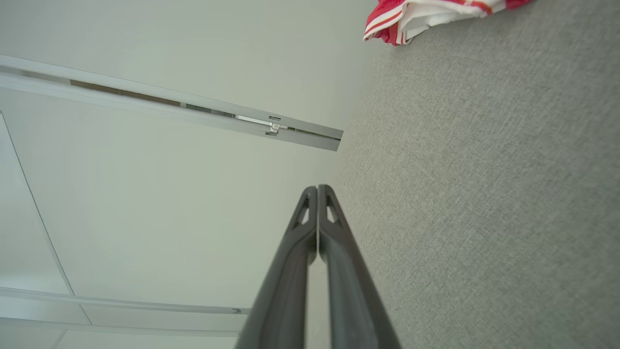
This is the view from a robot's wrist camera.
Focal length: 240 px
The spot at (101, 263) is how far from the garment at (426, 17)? 1341 millimeters
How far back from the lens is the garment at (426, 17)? 197 millimeters
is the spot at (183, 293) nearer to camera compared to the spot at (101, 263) no
